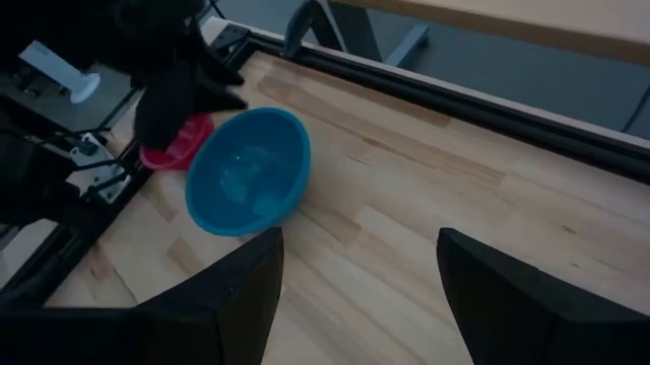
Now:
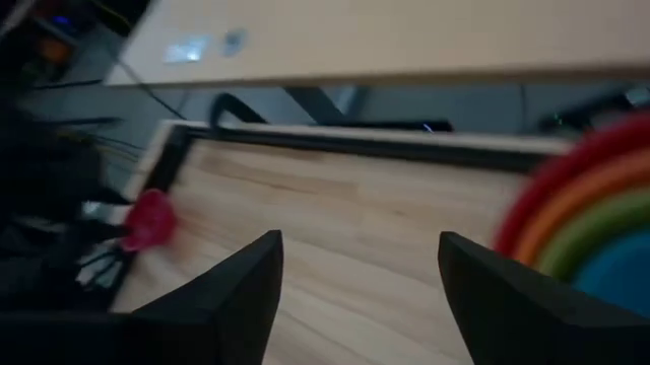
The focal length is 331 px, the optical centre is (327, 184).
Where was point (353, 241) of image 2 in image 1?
hidden
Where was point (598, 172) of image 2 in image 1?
out of view
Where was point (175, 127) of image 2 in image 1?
[228, 27]
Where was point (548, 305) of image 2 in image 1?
on the gripper
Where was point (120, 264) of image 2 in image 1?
[129, 178]
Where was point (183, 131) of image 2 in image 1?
[243, 36]
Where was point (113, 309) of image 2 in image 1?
[113, 231]
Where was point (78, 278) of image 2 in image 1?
[72, 181]
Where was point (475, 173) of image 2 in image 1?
out of view
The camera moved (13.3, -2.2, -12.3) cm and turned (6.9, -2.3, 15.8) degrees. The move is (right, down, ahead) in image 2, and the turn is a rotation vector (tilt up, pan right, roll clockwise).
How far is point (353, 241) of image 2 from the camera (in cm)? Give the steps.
In image 1: hidden, so can't triangulate
Depth by eye ≈ 39.9 cm
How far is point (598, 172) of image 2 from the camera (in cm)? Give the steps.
In image 1: out of view, so can't triangulate
Depth by eye ≈ 21.1 cm
